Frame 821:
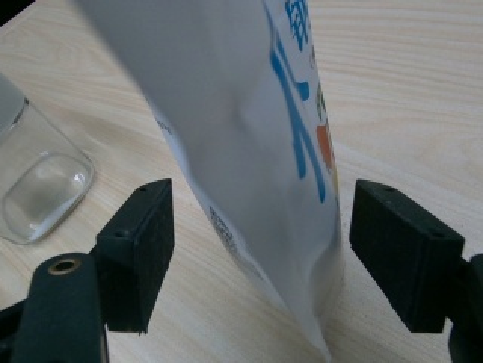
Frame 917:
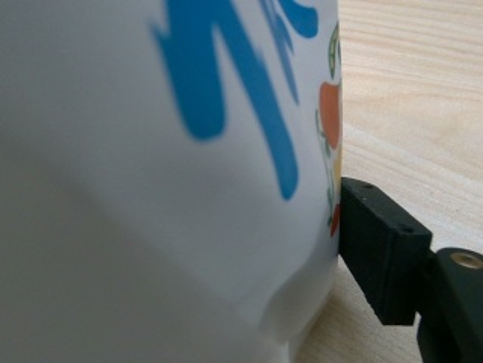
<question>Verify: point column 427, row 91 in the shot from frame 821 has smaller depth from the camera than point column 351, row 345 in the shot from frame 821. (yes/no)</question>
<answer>No</answer>
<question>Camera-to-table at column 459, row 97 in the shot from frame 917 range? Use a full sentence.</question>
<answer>Seen from the camera, the table at column 459, row 97 in the shot from frame 917 lies at a depth of 152 millimetres.</answer>
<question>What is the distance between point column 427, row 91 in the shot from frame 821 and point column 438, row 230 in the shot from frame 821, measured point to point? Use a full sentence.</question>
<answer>The segment joining point column 427, row 91 in the shot from frame 821 and point column 438, row 230 in the shot from frame 821 has a length of 152 millimetres.</answer>
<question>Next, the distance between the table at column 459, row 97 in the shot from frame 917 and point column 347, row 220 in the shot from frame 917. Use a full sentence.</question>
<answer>The 3D distance between the table at column 459, row 97 in the shot from frame 917 and point column 347, row 220 in the shot from frame 917 comes to 104 millimetres.</answer>
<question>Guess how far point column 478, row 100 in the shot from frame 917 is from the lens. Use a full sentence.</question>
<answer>Point column 478, row 100 in the shot from frame 917 has a depth from the camera of 149 millimetres.</answer>
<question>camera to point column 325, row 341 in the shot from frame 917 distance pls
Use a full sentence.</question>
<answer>The photo places point column 325, row 341 in the shot from frame 917 at a depth of 113 millimetres.</answer>
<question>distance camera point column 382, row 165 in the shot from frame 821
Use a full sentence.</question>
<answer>By my estimate, point column 382, row 165 in the shot from frame 821 is 174 millimetres from the camera.</answer>
